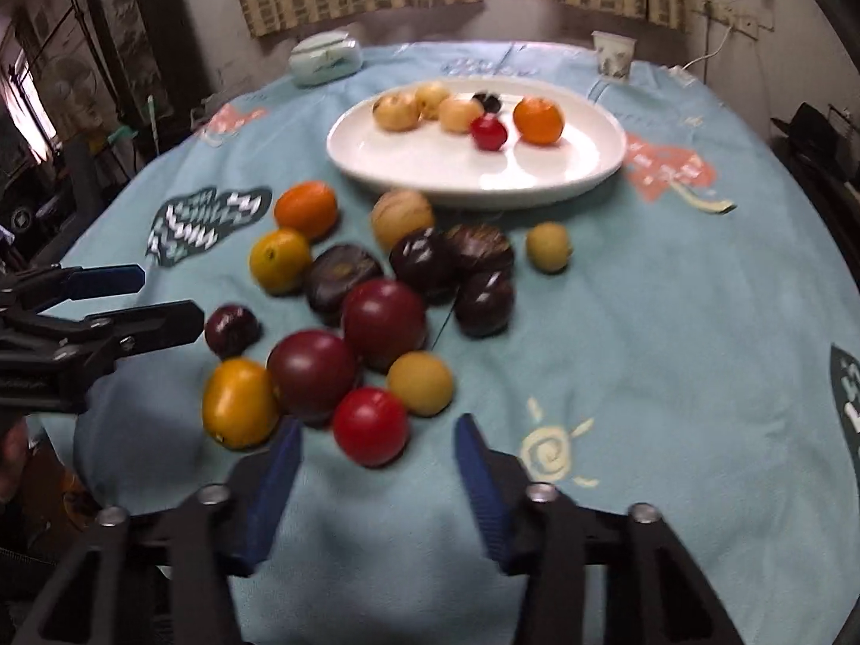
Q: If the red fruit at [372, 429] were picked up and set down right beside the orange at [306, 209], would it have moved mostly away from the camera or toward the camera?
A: away from the camera
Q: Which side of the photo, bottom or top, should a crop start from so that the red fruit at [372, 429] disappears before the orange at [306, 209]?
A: bottom
